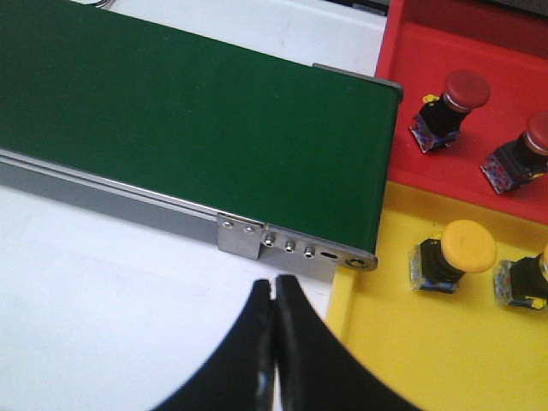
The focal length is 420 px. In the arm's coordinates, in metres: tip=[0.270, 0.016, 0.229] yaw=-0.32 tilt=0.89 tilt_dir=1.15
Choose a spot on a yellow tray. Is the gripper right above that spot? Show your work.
Yellow tray: pixel (451, 351)
Going straight down, the gripper lands at: (247, 393)
Offset right in the image ≈ 0.155 m
Offset up in the image ≈ 0.028 m
Image right, in the arm's axes = (cos(yaw), sin(yaw)) = (cos(-0.32), sin(-0.32)) = (0.949, -0.315)
Image up, in the arm's axes = (-sin(yaw), cos(yaw)) = (0.315, 0.949)
Move = offset right × image right + offset up × image up = 0.155 × (0.949, -0.315) + 0.028 × (0.315, 0.949) = (0.156, -0.022) m
Target = tip + move = (0.270, 0.016) + (0.156, -0.022) = (0.426, -0.006) m
Length of the move = √(0.156² + (-0.022)²) = 0.158 m
Lined up (within 0.02 m)? 0.158 ≥ 0.02, so no
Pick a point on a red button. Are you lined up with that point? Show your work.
Red button: pixel (467, 87)
Going straight down, the gripper lands at: (247, 393)
Offset right in the image ≈ 0.171 m
Offset up in the image ≈ 0.216 m
Image right, in the arm's axes = (cos(yaw), sin(yaw)) = (cos(-0.32), sin(-0.32)) = (0.949, -0.315)
Image up, in the arm's axes = (-sin(yaw), cos(yaw)) = (0.315, 0.949)
Move = offset right × image right + offset up × image up = 0.171 × (0.949, -0.315) + 0.216 × (0.315, 0.949) = (0.230, 0.151) m
Target = tip + move = (0.270, 0.016) + (0.230, 0.151) = (0.500, 0.167) m
Length of the move = √(0.230² + 0.151²) = 0.275 m
Lined up (within 0.02 m)? 0.275 ≥ 0.02, so no
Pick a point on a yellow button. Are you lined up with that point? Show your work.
Yellow button: pixel (468, 247)
Going straight down, the gripper lands at: (247, 393)
Offset right in the image ≈ 0.144 m
Offset up in the image ≈ 0.080 m
Image right, in the arm's axes = (cos(yaw), sin(yaw)) = (cos(-0.32), sin(-0.32)) = (0.949, -0.315)
Image up, in the arm's axes = (-sin(yaw), cos(yaw)) = (0.315, 0.949)
Move = offset right × image right + offset up × image up = 0.144 × (0.949, -0.315) + 0.080 × (0.315, 0.949) = (0.162, 0.031) m
Target = tip + move = (0.270, 0.016) + (0.162, 0.031) = (0.432, 0.047) m
Length of the move = √(0.162² + 0.031²) = 0.165 m
Lined up (within 0.02 m)? 0.165 ≥ 0.02, so no
